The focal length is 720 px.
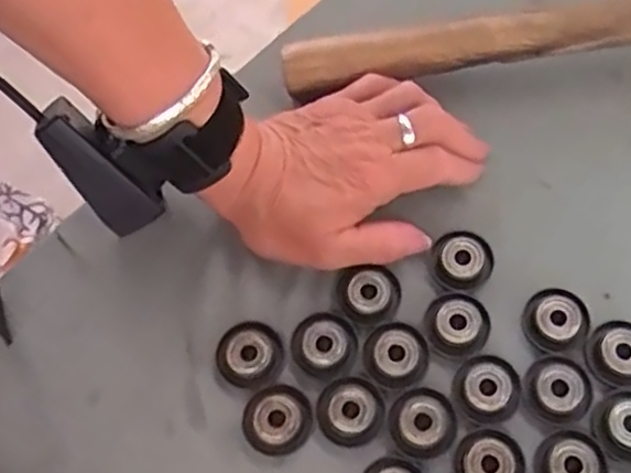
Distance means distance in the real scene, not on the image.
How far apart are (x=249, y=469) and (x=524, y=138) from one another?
22.3 centimetres

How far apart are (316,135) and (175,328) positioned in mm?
120

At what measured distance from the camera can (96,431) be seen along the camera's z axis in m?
0.36

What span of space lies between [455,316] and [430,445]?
6.2 cm

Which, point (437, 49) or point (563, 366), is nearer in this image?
point (563, 366)

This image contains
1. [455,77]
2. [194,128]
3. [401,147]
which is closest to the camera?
[194,128]

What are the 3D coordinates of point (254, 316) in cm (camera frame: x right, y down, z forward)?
(-3.0, 4.0, 36.3)

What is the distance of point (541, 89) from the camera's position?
0.40m

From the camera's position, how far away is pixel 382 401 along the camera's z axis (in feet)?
1.12

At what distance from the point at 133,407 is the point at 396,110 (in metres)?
0.20

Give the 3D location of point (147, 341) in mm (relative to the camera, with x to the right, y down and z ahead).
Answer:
(-83, 52, 367)

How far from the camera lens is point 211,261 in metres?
0.37

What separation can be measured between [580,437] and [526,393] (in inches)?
1.21

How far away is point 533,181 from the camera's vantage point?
1.255 ft

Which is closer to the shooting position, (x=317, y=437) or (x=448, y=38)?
(x=317, y=437)

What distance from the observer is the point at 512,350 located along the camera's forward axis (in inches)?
13.62

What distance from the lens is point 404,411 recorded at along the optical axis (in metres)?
0.34

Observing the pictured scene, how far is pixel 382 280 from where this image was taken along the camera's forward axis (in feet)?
1.18

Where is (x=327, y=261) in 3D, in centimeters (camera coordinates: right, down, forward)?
(0.6, 1.2, 35.3)

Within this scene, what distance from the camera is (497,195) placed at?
1.252ft

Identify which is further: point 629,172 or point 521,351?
point 629,172

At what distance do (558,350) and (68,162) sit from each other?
0.825 ft

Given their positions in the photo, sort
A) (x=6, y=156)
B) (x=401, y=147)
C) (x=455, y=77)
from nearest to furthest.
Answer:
(x=401, y=147)
(x=455, y=77)
(x=6, y=156)
